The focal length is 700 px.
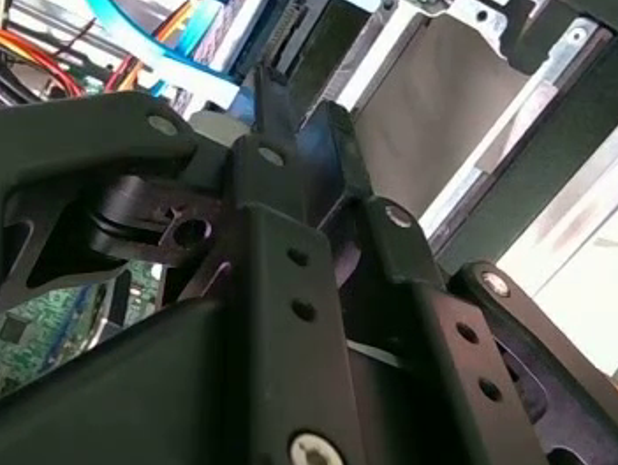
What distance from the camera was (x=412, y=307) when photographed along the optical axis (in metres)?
0.105

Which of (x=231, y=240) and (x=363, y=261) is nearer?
(x=231, y=240)

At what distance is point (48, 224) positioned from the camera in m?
0.097

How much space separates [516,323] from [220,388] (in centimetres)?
5.9

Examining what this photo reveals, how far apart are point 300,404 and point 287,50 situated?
14.6cm

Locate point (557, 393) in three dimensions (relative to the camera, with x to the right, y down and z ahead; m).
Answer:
(0.037, 0.024, 0.111)

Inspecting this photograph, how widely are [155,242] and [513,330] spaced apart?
0.060 meters

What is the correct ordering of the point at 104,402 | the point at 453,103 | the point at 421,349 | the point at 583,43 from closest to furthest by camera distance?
the point at 104,402, the point at 421,349, the point at 583,43, the point at 453,103

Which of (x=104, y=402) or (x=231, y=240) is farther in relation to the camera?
(x=231, y=240)

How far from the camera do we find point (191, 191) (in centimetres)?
11.1

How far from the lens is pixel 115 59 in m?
0.351

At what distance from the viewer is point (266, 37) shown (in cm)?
20.0

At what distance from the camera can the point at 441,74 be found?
0.302m

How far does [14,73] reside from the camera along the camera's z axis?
0.287 meters

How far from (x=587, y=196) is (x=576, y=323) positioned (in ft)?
0.325

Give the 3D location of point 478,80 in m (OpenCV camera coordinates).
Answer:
(0.058, -0.053, 0.245)

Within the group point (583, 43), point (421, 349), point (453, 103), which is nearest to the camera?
point (421, 349)

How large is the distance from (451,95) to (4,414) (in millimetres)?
239

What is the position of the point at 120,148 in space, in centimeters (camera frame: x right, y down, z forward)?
(-2.7, -1.2, 9.9)

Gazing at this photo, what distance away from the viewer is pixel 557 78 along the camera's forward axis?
0.195 m

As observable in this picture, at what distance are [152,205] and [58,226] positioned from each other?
15mm

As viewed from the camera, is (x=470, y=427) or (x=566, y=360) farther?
(x=566, y=360)

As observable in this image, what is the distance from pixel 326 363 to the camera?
0.080 metres
